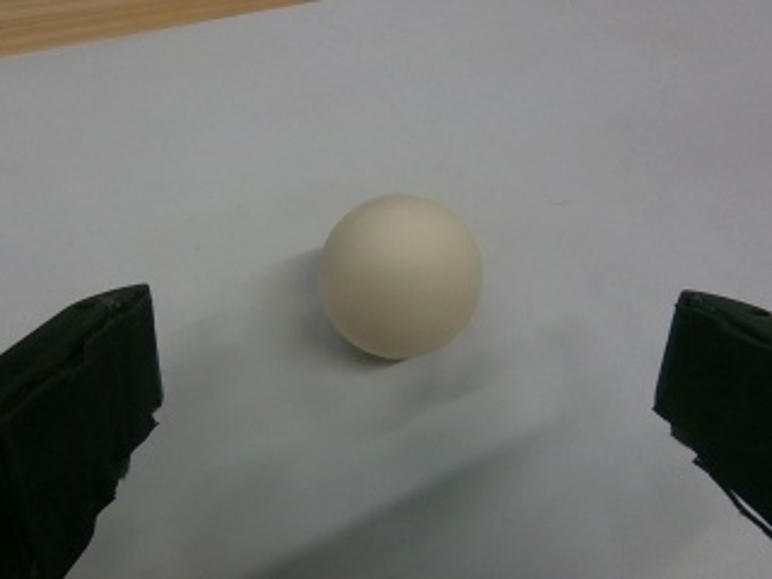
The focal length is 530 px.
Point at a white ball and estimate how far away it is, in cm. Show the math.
Position in the image: (399, 259)
Opposite edges: (401, 196), (401, 358)
Size in the image = 358 - 196 = 162 px
True size ~ 3.8 cm
Depth = focal length * true size / size in the image = 530 * 3.8 / 162 = 12.4 cm
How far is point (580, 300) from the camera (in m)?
0.15
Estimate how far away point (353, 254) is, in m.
0.12
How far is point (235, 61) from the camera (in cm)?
20.6
